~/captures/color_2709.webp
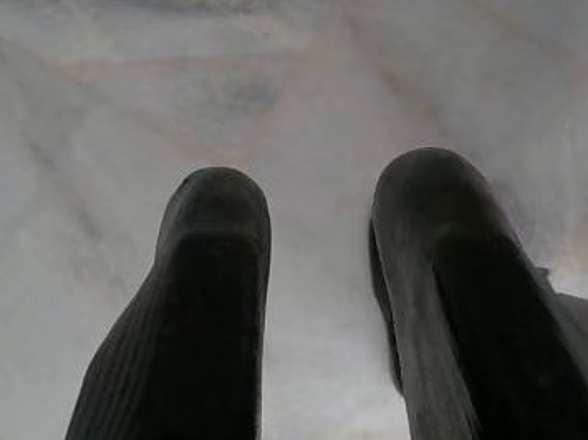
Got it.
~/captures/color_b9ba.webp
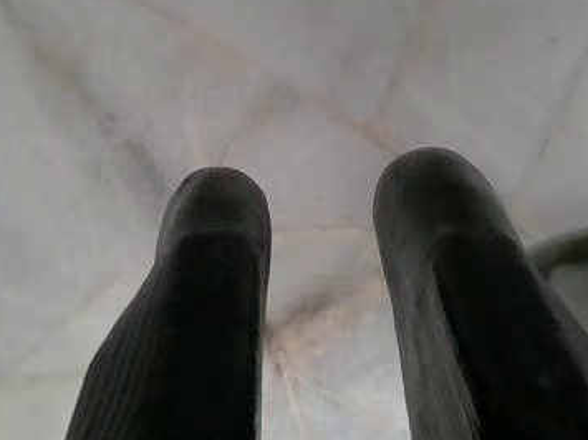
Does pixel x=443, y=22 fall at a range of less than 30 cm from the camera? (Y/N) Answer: N.
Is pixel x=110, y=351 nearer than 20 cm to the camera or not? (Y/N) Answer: Y.
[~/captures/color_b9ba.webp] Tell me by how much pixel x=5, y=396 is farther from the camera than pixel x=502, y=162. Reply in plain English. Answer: 11.2 cm more distance.
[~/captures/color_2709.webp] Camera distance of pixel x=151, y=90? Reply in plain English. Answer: About 63.5 cm from the camera.
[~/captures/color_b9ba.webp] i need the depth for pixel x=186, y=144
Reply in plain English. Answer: Estimated at 65.1 cm.
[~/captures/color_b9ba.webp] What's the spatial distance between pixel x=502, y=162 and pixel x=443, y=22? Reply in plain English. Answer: I get 13.8 cm.
